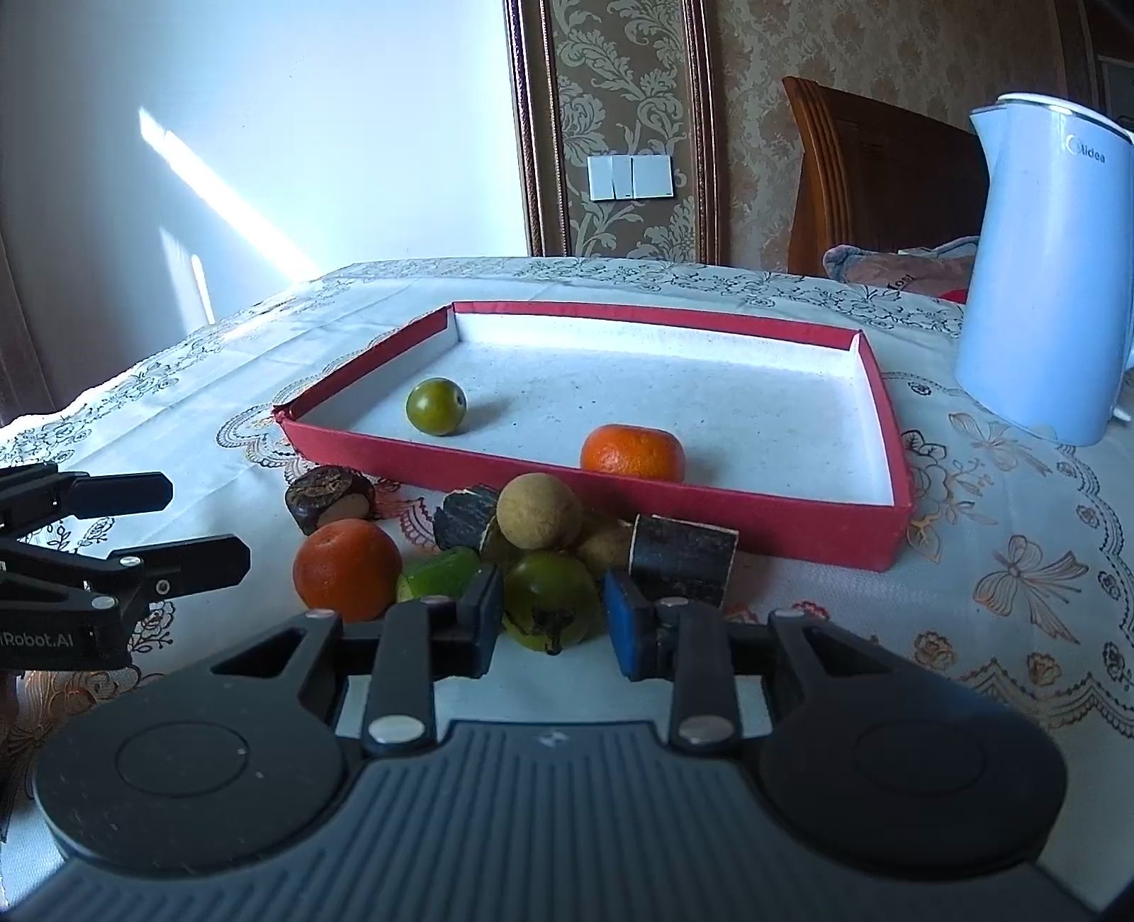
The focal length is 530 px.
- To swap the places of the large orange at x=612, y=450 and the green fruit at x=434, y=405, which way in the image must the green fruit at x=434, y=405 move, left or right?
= right
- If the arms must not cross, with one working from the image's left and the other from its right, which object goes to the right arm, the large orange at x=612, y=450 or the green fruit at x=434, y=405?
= the large orange
